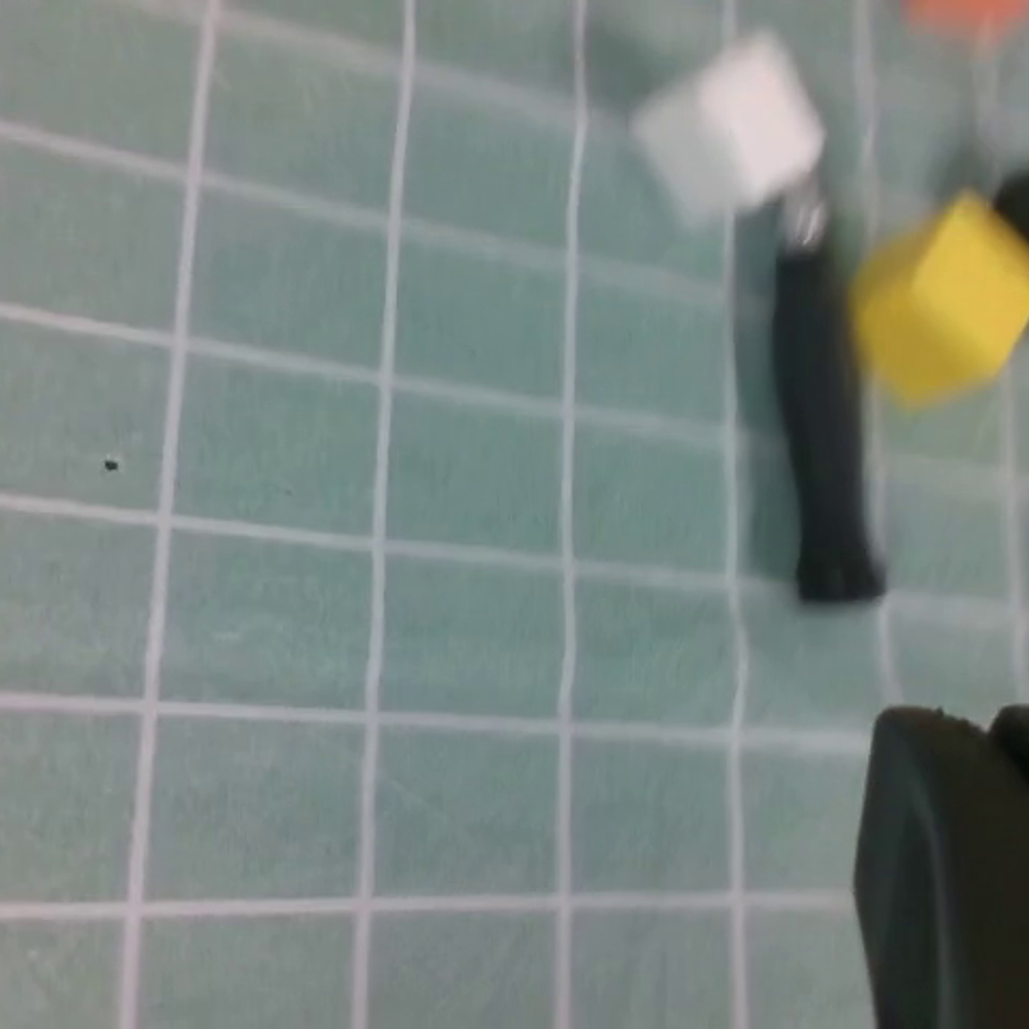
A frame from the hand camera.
(1) If a zoomed-in crop is centered on the white block at [727, 125] and I want it on the yellow block at [946, 301] instead, which way do I slide the crop, left or right?
Solution: right
(2) Working right-to-left across the frame, which of the yellow block at [946, 301] and the white block at [727, 125] gets handled last, the yellow block at [946, 301] or the white block at [727, 125]?
Solution: the white block
